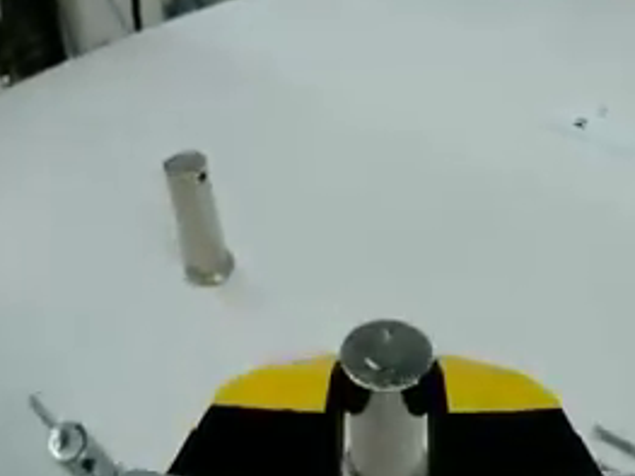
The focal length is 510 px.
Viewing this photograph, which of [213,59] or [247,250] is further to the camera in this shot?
[213,59]

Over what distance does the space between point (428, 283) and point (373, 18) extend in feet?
1.36

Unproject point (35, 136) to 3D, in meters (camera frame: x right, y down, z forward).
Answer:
(-0.231, -0.070, 0.365)

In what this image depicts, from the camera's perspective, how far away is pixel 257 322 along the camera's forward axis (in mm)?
229

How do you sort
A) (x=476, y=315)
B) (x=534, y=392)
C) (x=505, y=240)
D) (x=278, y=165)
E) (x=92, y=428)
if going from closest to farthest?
(x=534, y=392), (x=92, y=428), (x=476, y=315), (x=505, y=240), (x=278, y=165)

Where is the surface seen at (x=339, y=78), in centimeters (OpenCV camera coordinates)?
(1.8, -13.5, 41.9)

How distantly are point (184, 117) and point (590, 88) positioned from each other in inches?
13.67

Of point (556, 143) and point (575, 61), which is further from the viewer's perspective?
point (575, 61)

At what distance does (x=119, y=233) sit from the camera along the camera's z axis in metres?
0.28

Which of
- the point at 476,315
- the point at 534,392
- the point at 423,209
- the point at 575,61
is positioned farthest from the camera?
the point at 575,61

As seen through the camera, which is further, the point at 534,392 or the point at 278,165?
the point at 278,165

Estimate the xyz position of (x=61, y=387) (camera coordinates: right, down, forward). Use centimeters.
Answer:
(-11.2, 7.0, 20.0)

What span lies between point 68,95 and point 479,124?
0.36 meters

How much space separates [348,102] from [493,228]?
0.17 m

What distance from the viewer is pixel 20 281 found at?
0.25 m

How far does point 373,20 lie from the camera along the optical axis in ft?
1.76

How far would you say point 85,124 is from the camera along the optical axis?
14.78 inches

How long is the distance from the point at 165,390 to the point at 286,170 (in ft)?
0.54

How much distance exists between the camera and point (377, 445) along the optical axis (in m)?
0.12

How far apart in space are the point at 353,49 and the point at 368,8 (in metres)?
0.14

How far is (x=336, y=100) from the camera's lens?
15.30 inches

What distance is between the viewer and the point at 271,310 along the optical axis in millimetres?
234

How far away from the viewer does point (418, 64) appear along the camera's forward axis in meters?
0.44
